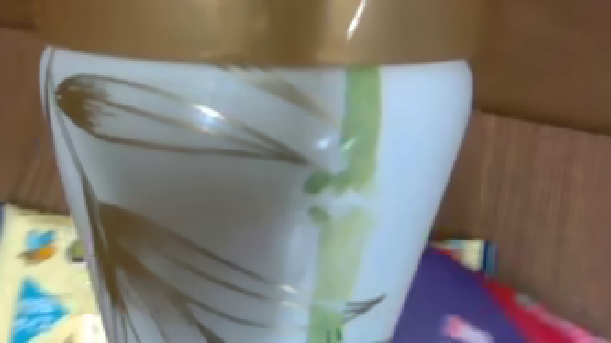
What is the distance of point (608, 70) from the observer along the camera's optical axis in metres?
0.235

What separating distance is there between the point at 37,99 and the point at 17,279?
96 mm

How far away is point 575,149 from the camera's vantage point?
0.288 metres

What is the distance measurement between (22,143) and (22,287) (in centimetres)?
7.9

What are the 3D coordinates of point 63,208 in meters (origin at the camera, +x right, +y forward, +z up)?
(-0.117, 0.276, -0.018)

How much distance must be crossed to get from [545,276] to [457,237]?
0.041 meters

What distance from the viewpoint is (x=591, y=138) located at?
0.289 m

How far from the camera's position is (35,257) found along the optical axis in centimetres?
25.0

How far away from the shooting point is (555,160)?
28.7 centimetres

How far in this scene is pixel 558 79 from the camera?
0.812 feet

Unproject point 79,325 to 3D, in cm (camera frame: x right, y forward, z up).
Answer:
(-9.2, 23.0, -6.3)

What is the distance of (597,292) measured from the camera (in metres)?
0.270

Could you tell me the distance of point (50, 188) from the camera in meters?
0.279

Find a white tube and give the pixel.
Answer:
(255, 222)
